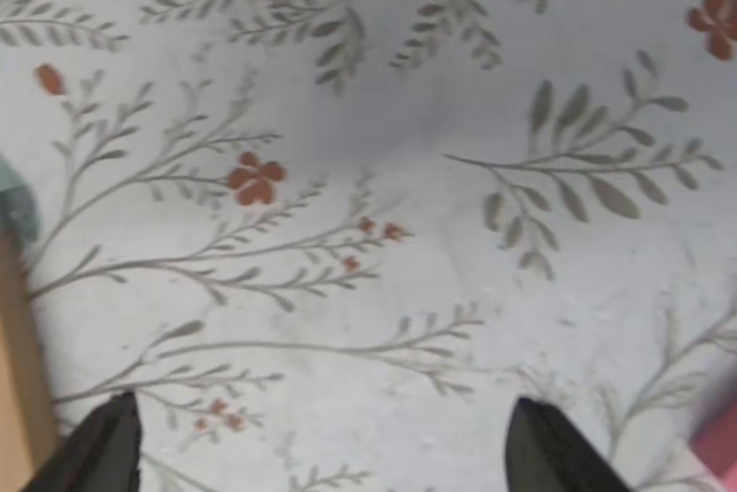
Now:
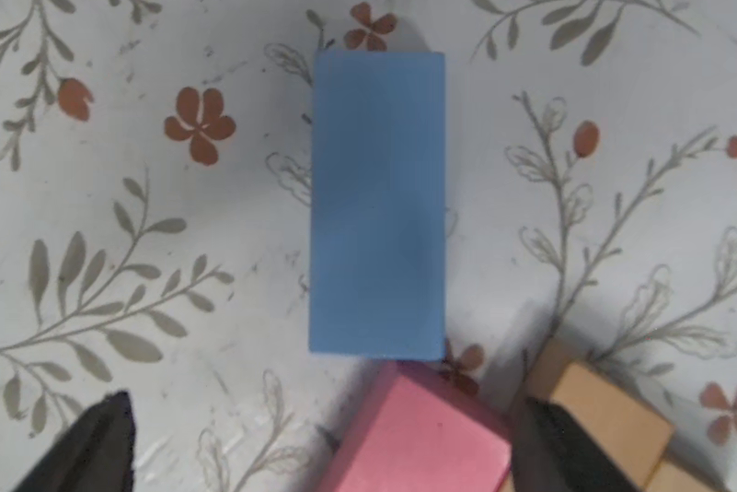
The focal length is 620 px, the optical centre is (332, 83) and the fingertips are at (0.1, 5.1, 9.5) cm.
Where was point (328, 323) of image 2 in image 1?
out of view
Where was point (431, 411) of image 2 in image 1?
out of view
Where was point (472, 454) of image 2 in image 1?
out of view
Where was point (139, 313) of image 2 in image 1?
[625, 171]
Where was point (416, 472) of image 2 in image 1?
out of view
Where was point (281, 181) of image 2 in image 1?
out of view
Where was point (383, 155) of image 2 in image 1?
out of view
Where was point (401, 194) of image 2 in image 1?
out of view
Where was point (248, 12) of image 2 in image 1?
out of view
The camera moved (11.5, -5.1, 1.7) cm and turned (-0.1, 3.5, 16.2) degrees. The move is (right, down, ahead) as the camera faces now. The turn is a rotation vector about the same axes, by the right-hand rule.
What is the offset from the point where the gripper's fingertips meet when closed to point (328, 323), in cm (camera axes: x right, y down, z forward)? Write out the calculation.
Match in image 1: out of view, so can't triangulate
Depth ≈ 13.2 cm
Right of the camera ≈ -0.1 cm
Down from the camera ≈ 4.8 cm
From the fingertips = (right, down, depth) − fingertips = (-0.1, 4.8, 13.2) − (0.1, 5.1, 9.5) = (-0.2, -0.3, 3.7) cm
Is that point where the fingertips would close? no
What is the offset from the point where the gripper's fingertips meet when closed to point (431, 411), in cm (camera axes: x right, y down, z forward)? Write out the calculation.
Match in image 1: out of view, so can't triangulate
Depth ≈ 13.0 cm
Right of the camera ≈ 2.1 cm
Down from the camera ≈ 6.4 cm
From the fingertips = (right, down, depth) − fingertips = (2.1, 6.4, 13.0) − (0.1, 5.1, 9.5) = (2.0, 1.3, 3.5) cm
Is that point where the fingertips would close? no
